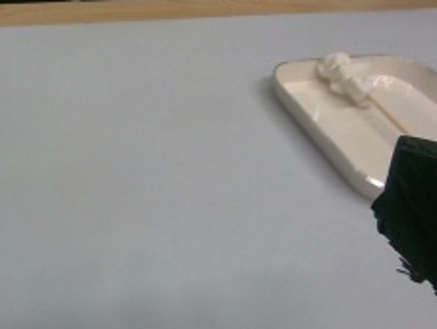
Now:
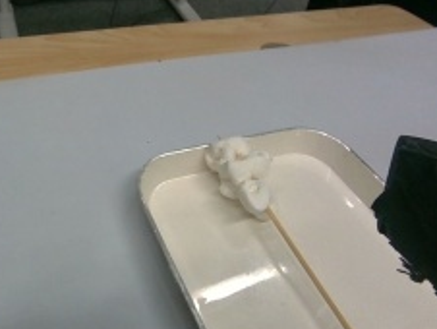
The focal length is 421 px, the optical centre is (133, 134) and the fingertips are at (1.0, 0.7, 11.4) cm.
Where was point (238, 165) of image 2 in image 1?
[346, 67]
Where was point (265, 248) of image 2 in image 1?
[367, 124]
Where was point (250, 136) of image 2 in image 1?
[351, 54]
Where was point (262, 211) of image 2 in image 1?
[364, 97]
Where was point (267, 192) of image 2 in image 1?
[370, 85]
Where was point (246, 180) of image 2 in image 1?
[353, 76]
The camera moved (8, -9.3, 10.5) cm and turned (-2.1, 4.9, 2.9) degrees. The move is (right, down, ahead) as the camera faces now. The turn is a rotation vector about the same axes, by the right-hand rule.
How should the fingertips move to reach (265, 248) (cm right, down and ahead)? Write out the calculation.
Same point in image 1: (367, 124)
Lens distortion: small
With the camera's turn undone = (367, 124) rotated by (2.1, -4.9, -2.9) degrees = (321, 99)
Disparity in y = 99 - 248 = -149 px
Pixels from centre = 99 - 134 = -35 px
Depth = (focal length × move down - pixels from centre × move ahead) / disparity = (421 × (-9.3) - (-35) × 10.5) / (-149) = (-3915.3 - (-367.5)) / (-149) = -3547.8 / (-149) = 23.8 cm
Right of the camera = (x - centre x) × depth / focal length = (265 - 133) × 23.8 / 421 = 7.5 cm
Down from the camera = (y - centre y) × depth / focal length = (248 - 134) × 23.8 / 421 = 6.4 cm
Offset = (right, down, depth) - fingertips = (7.5, 6.4, 23.8) - (1.0, 0.7, 11.4) = (6.5, 5.7, 12.4) cm
Is that point where the fingertips would close? no
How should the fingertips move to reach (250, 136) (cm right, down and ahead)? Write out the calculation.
Same point in image 1: (351, 54)
Lens distortion: small
With the camera's turn undone = (351, 54) rotated by (2.1, -4.9, -2.9) degrees = (304, 32)
Disparity in y = 32 - 136 = -104 px
Pixels from centre = 32 - 134 = -102 px
Depth = (focal length × move down - pixels from centre × move ahead) / disparity = (421 × (-9.3) - (-102) × 10.5) / (-104) = (-3915.3 - (-1071)) / (-104) = -2844.3 / (-104) = 27.3 cm
Right of the camera = (x - centre x) × depth / focal length = (250 - 133) × 27.3 / 421 = 7.6 cm
Down from the camera = (y - centre y) × depth / focal length = (136 - 134) × 27.3 / 421 = 0.1 cm
Offset = (right, down, depth) - fingertips = (7.6, 0.1, 27.3) - (1.0, 0.7, 11.4) = (6.6, -0.6, 15.9) cm
Is that point where the fingertips would close? no
